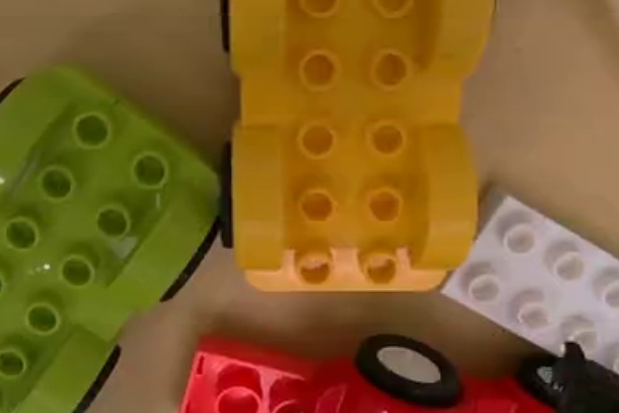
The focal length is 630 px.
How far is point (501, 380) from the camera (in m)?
0.173
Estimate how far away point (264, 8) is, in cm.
13.0
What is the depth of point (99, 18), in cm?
16.0
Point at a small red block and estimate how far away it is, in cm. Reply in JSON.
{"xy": [243, 404], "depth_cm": 17.7}
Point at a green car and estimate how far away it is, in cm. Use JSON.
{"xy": [50, 247], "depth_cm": 15.3}
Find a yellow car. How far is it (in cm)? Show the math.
Location: (356, 86)
Edges: (240, 87), (463, 87)
Apparent size = 463 − 240 = 223 px
True size ≈ 5.1 cm
Distance from the camera = focal length × true size ÷ apparent size = 630 × 5.1 ÷ 223 = 14.4 cm
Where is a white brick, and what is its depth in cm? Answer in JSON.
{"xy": [605, 300], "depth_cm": 16.8}
